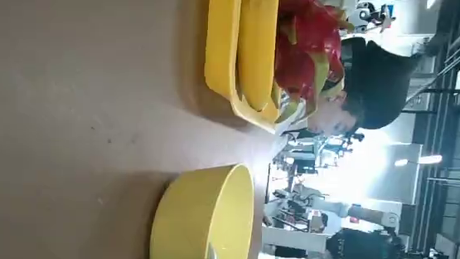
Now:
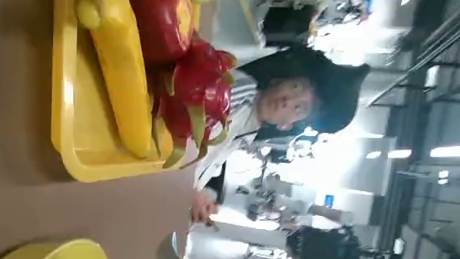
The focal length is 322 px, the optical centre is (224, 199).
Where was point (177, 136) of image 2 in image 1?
[291, 91]
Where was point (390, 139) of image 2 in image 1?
[418, 145]
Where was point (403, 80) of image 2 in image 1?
[430, 84]
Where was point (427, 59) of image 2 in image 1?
[456, 61]
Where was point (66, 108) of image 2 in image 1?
[236, 30]
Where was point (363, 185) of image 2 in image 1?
[391, 194]
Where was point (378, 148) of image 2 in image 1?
[405, 155]
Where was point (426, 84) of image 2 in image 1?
[456, 87]
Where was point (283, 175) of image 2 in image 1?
[310, 185]
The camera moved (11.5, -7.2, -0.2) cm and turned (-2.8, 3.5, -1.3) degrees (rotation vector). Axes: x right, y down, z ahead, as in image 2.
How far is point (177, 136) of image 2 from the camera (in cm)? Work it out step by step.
Match in image 1: (291, 91)
Lens distortion: small
With the camera's turn undone = (291, 91) rotated by (2.8, -3.5, 1.3) degrees = (274, 76)
Shift in x = 274 - 177 = 97 px
Pixels from centre = 274 - 224 = 50 px
Depth = (focal length × move right - pixels from centre × move ahead) / shift = (322 × 11.5 - 50 × (-0.2)) / 97 = (3703 - (-10)) / 97 = 3713 / 97 = 38.3 cm
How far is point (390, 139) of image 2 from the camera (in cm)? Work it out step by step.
Match in image 1: (418, 145)
Lens distortion: small
With the camera's turn undone = (418, 145) rotated by (2.8, -3.5, 1.3) degrees = (395, 135)
Shift in x = 395 - 390 = 5 px, too small to triangulate
Depth by eye ≈ 600.7 cm
